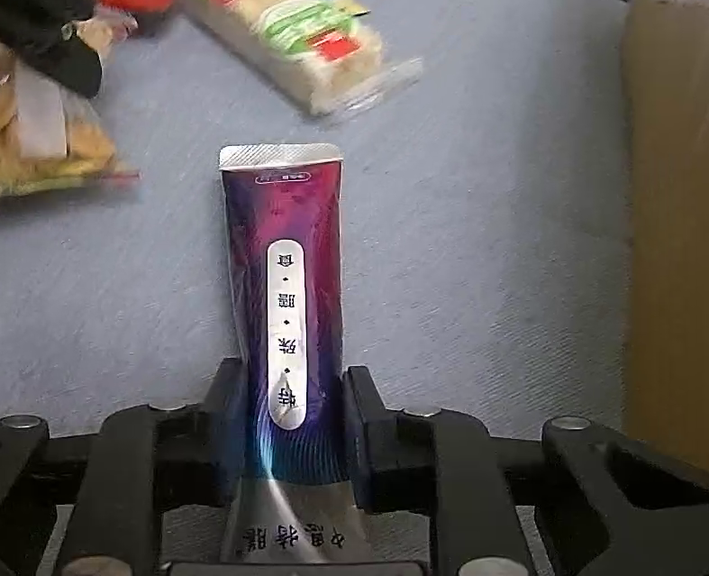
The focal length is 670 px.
Question: Let me check the distance from point (x=156, y=220) to point (x=671, y=333). Answer in inches.
Answer: Point (x=671, y=333) lies at a distance from point (x=156, y=220) of about 6.7 inches.

Question: Point (x=318, y=474) vs point (x=38, y=304): is the first one nearer the camera? True or false?
Answer: True.

Question: Okay, point (x=671, y=333) versus point (x=312, y=77): which one's closer to the camera?
Answer: Between point (x=312, y=77) and point (x=671, y=333), the nearer to the camera turns out to be point (x=671, y=333).

Question: In three-dimensional space, how far apart are point (x=318, y=474) and point (x=449, y=225) (inches)?
Answer: The distance from point (x=318, y=474) to point (x=449, y=225) is 4.9 inches.

